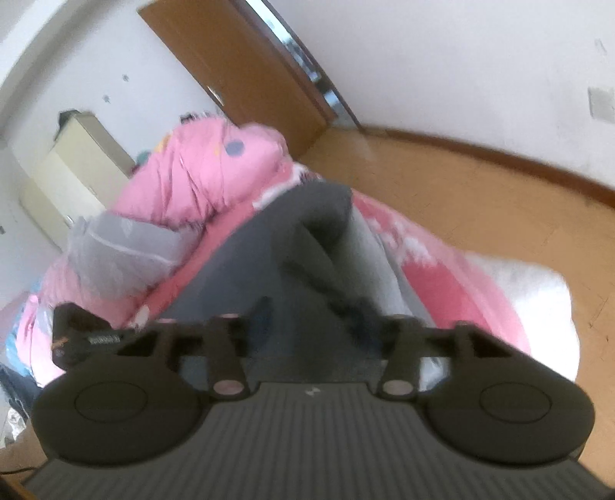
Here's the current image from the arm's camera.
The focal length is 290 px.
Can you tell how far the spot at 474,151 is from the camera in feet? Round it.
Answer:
4
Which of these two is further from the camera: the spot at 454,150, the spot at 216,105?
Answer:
spot at 216,105
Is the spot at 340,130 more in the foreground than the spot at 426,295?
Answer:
nope
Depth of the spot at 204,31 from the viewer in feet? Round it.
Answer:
6
